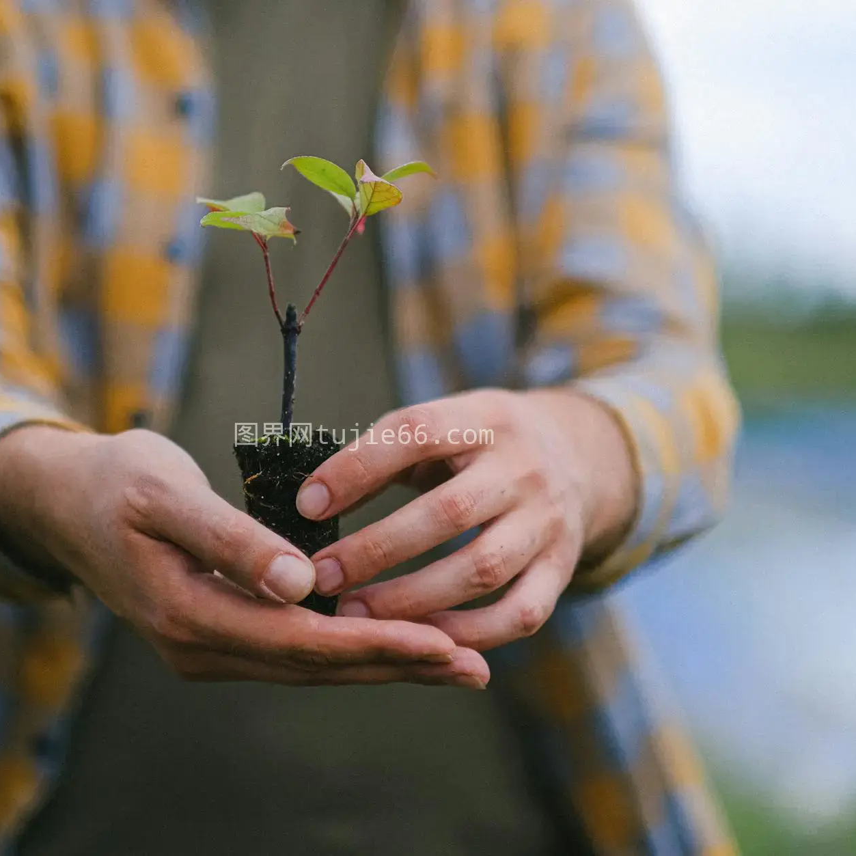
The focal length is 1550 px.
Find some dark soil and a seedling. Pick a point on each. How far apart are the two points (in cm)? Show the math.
Dark soil: pixel (280, 494), depth ≈ 50.2 cm
Seedling: pixel (287, 453), depth ≈ 49.9 cm
Offset across the image ≈ 1.4 cm
Depth offset = 50.2 − 49.9 = 0.3 cm
Total distance = √(offset across the image² + depth offset²) = √(1.4² + 0.3²) = 1.4 cm
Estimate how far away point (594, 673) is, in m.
0.622
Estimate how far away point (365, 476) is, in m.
0.477
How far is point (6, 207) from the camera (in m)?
0.623
